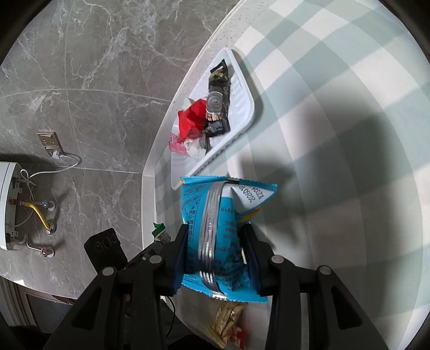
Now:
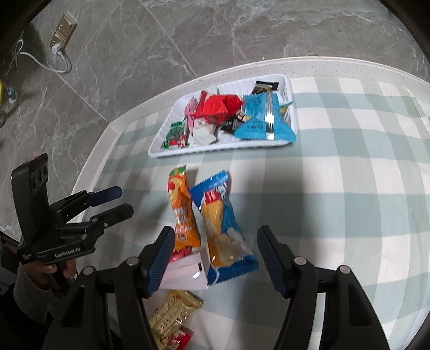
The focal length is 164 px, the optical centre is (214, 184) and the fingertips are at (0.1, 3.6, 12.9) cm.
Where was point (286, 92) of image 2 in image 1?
[232, 63]
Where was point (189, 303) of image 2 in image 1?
[236, 303]
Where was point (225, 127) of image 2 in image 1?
[208, 133]
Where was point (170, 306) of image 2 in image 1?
[222, 309]
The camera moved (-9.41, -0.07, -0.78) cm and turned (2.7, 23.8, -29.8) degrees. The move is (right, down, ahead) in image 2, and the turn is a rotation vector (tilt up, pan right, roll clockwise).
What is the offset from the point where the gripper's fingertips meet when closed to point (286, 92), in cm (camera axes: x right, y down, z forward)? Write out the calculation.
In image 1: (232, 63)
Lens distortion: large, but it has little effect on this depth
Corrected for the turn = (232, 63) rotated by (-2.7, -23.8, 29.8) degrees = (220, 84)
Disparity in x = 220 − 286 = -66 px
Pixels from centre = 220 − 214 = 6 px
Depth = (focal length × move right − pixels from centre × move ahead) ÷ disparity = (164 × (-9.41) − 6 × (-0.78)) ÷ (-66) = (-1543.24 − (-4.68)) ÷ (-66) = -1538.56 ÷ (-66) = 23.3 cm
Right of the camera ≈ 12.6 cm
Down from the camera ≈ -16.1 cm
From the fingertips = (right, down, depth) − fingertips = (12.6, -16.1, 23.3) − (0.1, 3.6, 12.9) = (12.5, -19.7, 10.4) cm
Is that point where the fingertips would close? no
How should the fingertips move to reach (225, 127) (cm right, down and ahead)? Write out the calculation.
In image 1: (208, 133)
Lens distortion: small
Corrected for the turn = (208, 133) rotated by (-2.7, -23.8, 29.8) degrees = (166, 124)
Disparity in x = 166 − 225 = -59 px
Pixels from centre = 166 − 214 = -48 px
Depth = (focal length × move right − pixels from centre × move ahead) ÷ disparity = (164 × (-9.41) − (-48) × (-0.78)) ÷ (-59) = (-1543.24 − 37.44) ÷ (-59) = -1580.68 ÷ (-59) = 26.8 cm
Right of the camera ≈ 1.9 cm
Down from the camera ≈ -9.8 cm
From the fingertips = (right, down, depth) − fingertips = (1.9, -9.8, 26.8) − (0.1, 3.6, 12.9) = (1.8, -13.4, 13.9) cm
Is that point where the fingertips would close? no
